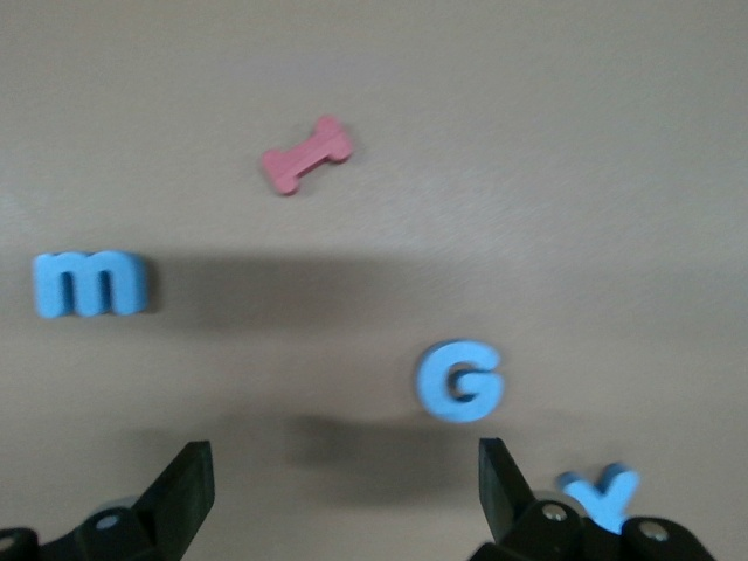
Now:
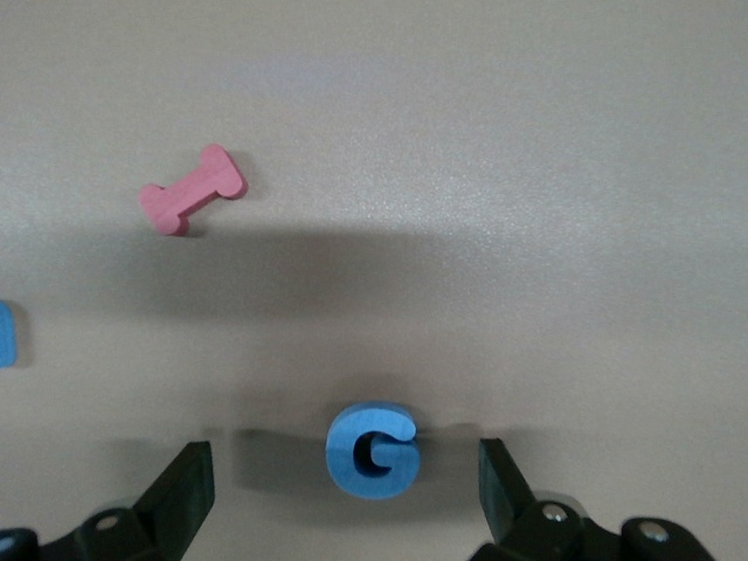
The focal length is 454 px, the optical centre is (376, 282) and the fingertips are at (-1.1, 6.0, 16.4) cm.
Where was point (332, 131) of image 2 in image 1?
[422, 109]
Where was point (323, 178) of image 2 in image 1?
[413, 149]
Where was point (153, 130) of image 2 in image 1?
[270, 105]
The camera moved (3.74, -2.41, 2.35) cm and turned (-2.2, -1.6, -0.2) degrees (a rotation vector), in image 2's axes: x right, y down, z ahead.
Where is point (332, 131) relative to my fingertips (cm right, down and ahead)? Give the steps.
In image 1: (422, 109)
Lens distortion: small
Corrected for the turn = (422, 109) rotated by (2.2, 1.6, 0.2) degrees = (436, 88)
Shift in x = 436 − 332 = 104 px
Pixels from centre = 436 − 376 = 60 px
Depth = (focal length × move right − pixels from centre × move ahead) / shift = (454 × 3.74 − 60 × 2.35) / 104 = (1697.96 − 141) / 104 = 1556.96 / 104 = 15.0 cm
Right of the camera = (x − centre x) × depth / focal length = (332 − 376) × 15.0 / 454 = -1.5 cm
Down from the camera = (y − centre y) × depth / focal length = (131 − 282) × 15.0 / 454 = -5.0 cm
From the fingertips = (right, down, depth) − fingertips = (-1.5, -5.0, 15.0) − (-1.1, 6.0, 16.4) = (-0.4, -11.0, -1.4) cm
If I closed now, would that point be between the fingertips? no
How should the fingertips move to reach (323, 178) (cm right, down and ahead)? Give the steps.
In image 1: (413, 149)
Lens distortion: small
Corrected for the turn = (413, 149) rotated by (2.2, 1.6, 0.2) degrees = (427, 130)
Shift in x = 427 − 323 = 104 px
Pixels from centre = 427 − 376 = 51 px
Depth = (focal length × move right − pixels from centre × move ahead) / shift = (454 × 3.74 − 51 × 2.35) / 104 = (1697.96 − 119.85) / 104 = 1578.11 / 104 = 15.2 cm
Right of the camera = (x − centre x) × depth / focal length = (323 − 376) × 15.2 / 454 = -1.8 cm
Down from the camera = (y − centre y) × depth / focal length = (178 − 282) × 15.2 / 454 = -3.5 cm
From the fingertips = (right, down, depth) − fingertips = (-1.8, -3.5, 15.2) − (-1.1, 6.0, 16.4) = (-0.7, -9.5, -1.2) cm
If I closed now, would that point be between the fingertips? no
